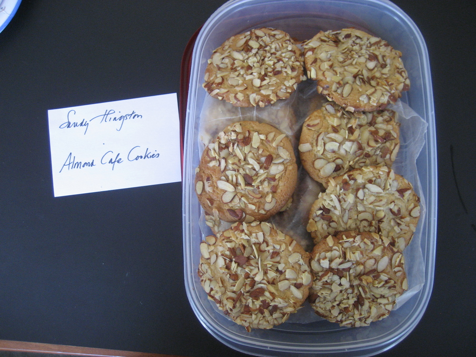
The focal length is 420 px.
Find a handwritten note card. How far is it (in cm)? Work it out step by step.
Position in the image: (114, 144)
Edge pixels: (52, 157), (179, 132)
Size in the image = √((179 - 52)² + (157 - 132)²) = 129 px
Actual size ≈ 12.5 cm
Distance = focal length · actual size / size in the image = 420 · 12.5 / 129 = 40.7 cm
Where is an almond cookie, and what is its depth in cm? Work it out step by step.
Position in the image: (367, 206)
Edge pixels: (311, 208), (419, 205)
Size in the image = √((419 - 311)² + (208 - 205)²) = 108 px
Actual size ≈ 8.4 cm
Distance = focal length · actual size / size in the image = 420 · 8.4 / 108 = 32.7 cm
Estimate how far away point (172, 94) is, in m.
0.402
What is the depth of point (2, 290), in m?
0.396
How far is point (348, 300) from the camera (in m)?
0.318
